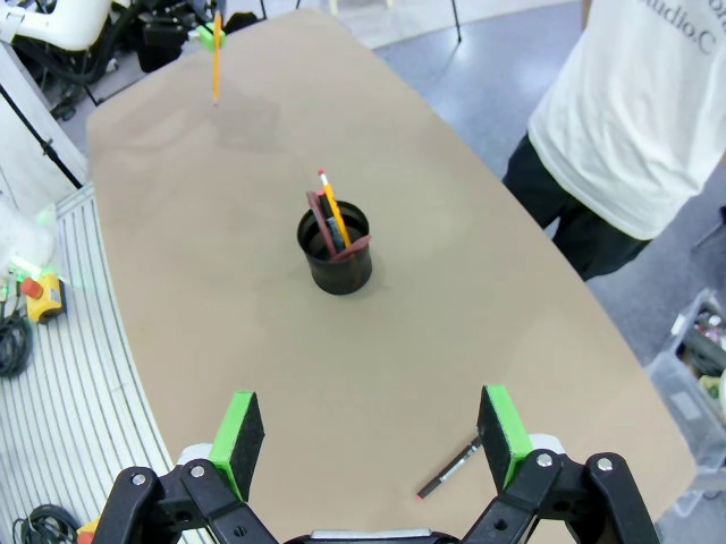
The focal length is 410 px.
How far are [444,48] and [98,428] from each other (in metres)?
2.458

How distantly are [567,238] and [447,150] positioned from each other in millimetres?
397

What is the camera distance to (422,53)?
2.123 m

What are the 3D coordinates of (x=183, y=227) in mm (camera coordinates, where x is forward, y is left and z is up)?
(597, 279, 87)

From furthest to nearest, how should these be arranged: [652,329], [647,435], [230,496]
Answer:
[652,329] → [647,435] → [230,496]

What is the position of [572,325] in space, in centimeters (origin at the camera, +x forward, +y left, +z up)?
(50.0, -28.0, -5.8)

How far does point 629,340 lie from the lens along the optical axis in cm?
140.1

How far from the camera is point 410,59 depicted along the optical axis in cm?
210.5

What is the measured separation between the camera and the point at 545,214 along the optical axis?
33.89 inches

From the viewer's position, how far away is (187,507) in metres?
0.087

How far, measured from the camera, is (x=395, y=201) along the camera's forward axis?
1.938 feet

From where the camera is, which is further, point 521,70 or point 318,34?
point 521,70

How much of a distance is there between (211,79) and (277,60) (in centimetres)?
14.2

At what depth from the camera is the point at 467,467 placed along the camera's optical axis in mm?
443

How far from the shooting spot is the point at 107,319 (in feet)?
2.254

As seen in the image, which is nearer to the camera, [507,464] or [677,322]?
[507,464]

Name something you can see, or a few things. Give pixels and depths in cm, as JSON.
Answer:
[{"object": "reddish-brown pen", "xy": [321, 217], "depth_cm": 45.4}]

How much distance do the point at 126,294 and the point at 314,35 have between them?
0.647 m
